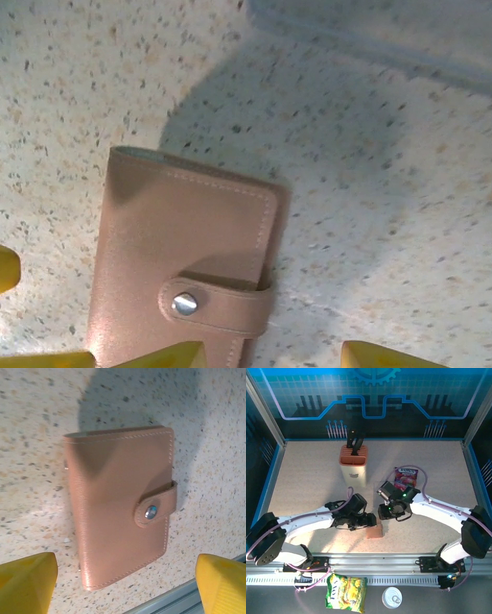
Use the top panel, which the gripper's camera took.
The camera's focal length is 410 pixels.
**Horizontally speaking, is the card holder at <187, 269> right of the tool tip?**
No.

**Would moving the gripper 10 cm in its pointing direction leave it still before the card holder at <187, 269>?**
No.

